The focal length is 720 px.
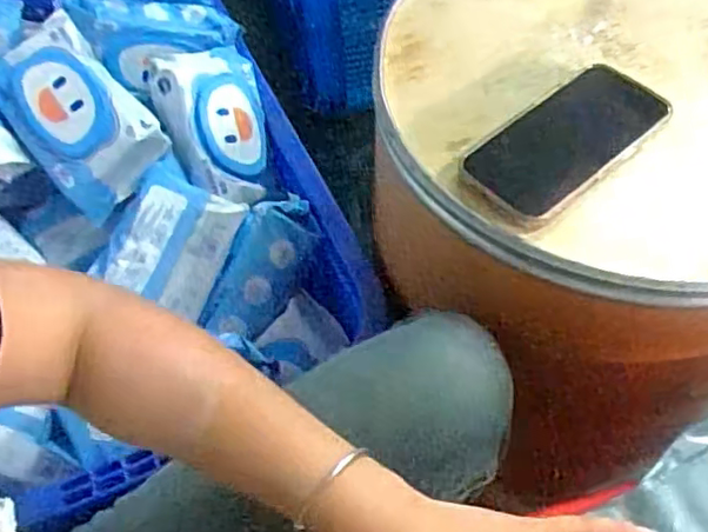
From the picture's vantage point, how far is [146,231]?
2.282ft

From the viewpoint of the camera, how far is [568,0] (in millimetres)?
611

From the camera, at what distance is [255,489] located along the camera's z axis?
40.0 centimetres

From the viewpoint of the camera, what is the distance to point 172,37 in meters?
0.863

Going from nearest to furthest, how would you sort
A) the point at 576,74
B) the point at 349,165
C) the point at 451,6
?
the point at 576,74 → the point at 451,6 → the point at 349,165

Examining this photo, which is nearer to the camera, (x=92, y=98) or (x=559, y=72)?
(x=559, y=72)

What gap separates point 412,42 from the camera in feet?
2.007

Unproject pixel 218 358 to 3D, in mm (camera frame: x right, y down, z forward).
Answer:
(-79, 54, 422)

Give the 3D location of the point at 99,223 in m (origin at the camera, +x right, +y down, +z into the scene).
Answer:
(-0.263, -0.044, 0.747)

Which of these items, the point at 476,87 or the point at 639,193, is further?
the point at 476,87

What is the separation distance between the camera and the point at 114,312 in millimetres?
404

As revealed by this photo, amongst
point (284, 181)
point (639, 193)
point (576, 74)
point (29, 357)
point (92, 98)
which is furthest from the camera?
point (284, 181)

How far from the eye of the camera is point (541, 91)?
55.0 centimetres

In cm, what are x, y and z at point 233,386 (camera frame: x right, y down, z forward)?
(-6.9, 6.9, 41.5)

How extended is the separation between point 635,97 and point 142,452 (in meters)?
0.471

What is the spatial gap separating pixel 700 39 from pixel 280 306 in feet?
1.440

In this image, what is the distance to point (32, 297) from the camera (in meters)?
0.388

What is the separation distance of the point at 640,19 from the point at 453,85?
17.3 centimetres

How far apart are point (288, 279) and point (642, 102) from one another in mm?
359

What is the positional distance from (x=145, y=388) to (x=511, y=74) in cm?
36.7

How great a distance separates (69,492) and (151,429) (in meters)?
0.207

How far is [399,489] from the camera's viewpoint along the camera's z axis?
0.398 m

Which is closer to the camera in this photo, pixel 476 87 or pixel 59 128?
pixel 476 87
